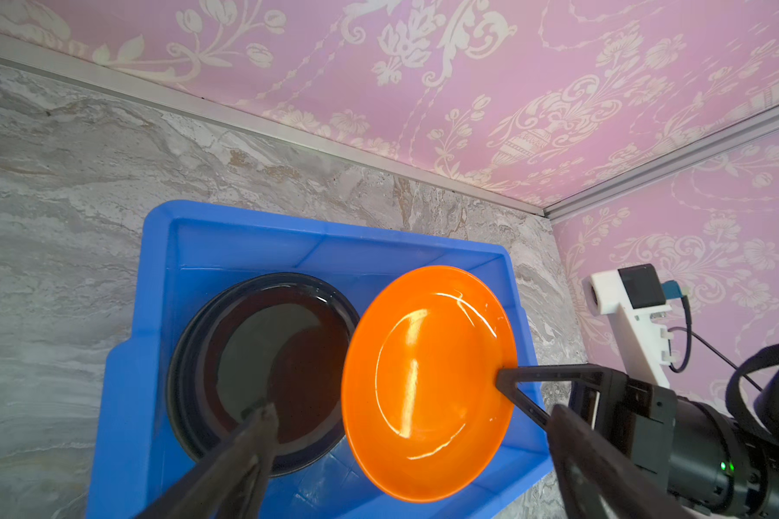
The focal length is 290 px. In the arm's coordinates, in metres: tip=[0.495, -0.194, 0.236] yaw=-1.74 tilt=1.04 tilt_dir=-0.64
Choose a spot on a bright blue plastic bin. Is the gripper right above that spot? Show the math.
Bright blue plastic bin: pixel (209, 245)
Spot straight below the gripper: (253, 405)
Gap right in the picture ≈ -0.062 m
Gap up in the picture ≈ 0.102 m
Picture right, in the arm's axes = (cos(yaw), sin(yaw)) = (cos(-1.74), sin(-1.74)) = (-0.168, -0.986)
Picture up, in the arm's axes = (-sin(yaw), cos(yaw)) = (0.986, -0.168)
Move = gap right × picture right + gap up × picture up = -0.062 × (-0.168, -0.986) + 0.102 × (0.986, -0.168) = (0.111, 0.044) m
Target = tip + move = (0.495, -0.194) + (0.111, 0.044) = (0.606, -0.150) m
Length of the move = √(0.111² + 0.044²) = 0.119 m
Lined up (within 0.02 m)? 0.119 ≥ 0.02, so no
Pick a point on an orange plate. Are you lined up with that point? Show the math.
Orange plate: pixel (428, 411)
Spot straight below the gripper: (253, 405)
Gap right in the picture ≈ 0.099 m
Gap up in the picture ≈ -0.004 m
Picture right, in the arm's axes = (cos(yaw), sin(yaw)) = (cos(-1.74), sin(-1.74)) = (-0.168, -0.986)
Picture up, in the arm's axes = (-sin(yaw), cos(yaw)) = (0.986, -0.168)
Move = gap right × picture right + gap up × picture up = 0.099 × (-0.168, -0.986) + (-0.004) × (0.986, -0.168) = (-0.021, -0.097) m
Target = tip + move = (0.495, -0.194) + (-0.021, -0.097) = (0.474, -0.291) m
Length of the move = √((-0.021)² + (-0.097)²) = 0.099 m
Lined up (within 0.02 m)? 0.099 ≥ 0.02, so no
